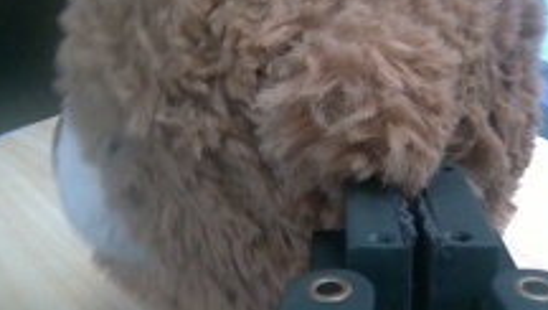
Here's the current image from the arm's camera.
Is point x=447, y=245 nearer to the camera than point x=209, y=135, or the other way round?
point x=447, y=245

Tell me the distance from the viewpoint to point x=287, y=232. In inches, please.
4.0in

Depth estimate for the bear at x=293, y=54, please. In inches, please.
3.6in

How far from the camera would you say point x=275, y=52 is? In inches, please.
3.7in

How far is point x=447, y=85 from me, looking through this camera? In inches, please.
3.5in

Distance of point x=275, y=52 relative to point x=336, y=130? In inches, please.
0.7in

